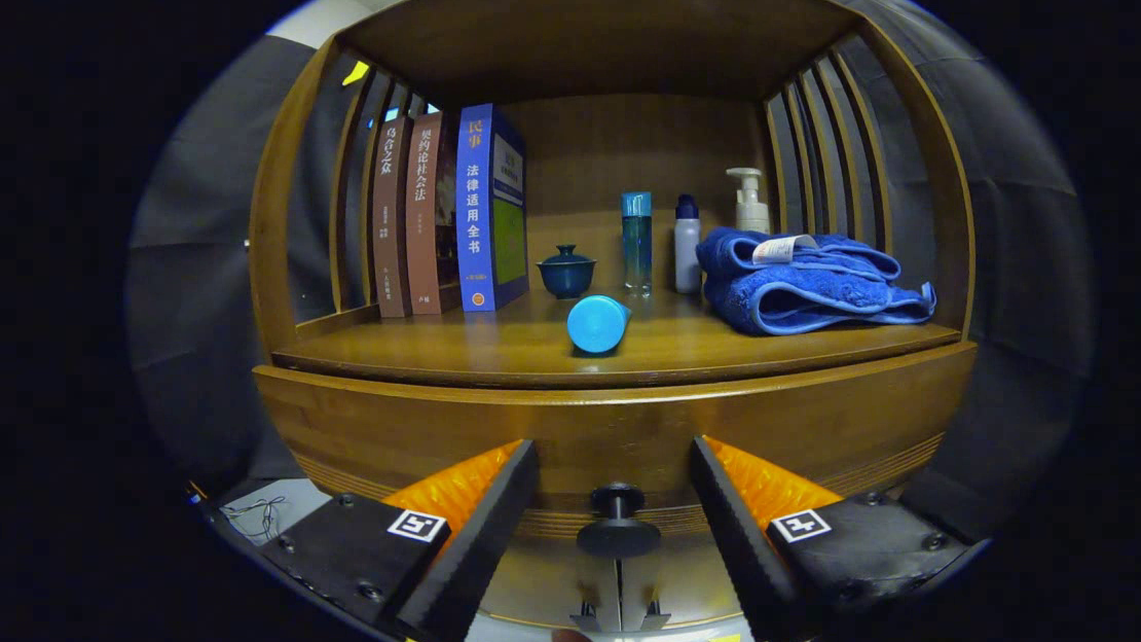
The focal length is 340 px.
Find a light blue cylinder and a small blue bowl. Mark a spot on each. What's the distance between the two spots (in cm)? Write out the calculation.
Light blue cylinder: pixel (596, 317), depth ~ 17.5 cm
Small blue bowl: pixel (564, 271), depth ~ 37.2 cm
Difference in the image plane ~ 7.5 cm
Depth difference = 37.2 - 17.5 = 19.7 cm
Total distance = sqrt(difference in the image plane**2 + depth difference**2) = sqrt(7.5**2 + 19.7**2) = 21.1 cm
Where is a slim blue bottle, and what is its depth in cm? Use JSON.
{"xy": [637, 260], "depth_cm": 39.8}
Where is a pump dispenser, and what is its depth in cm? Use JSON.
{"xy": [752, 211], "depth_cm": 38.0}
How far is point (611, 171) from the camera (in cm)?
45.1
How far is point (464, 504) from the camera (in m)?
0.08
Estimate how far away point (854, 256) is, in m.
0.21
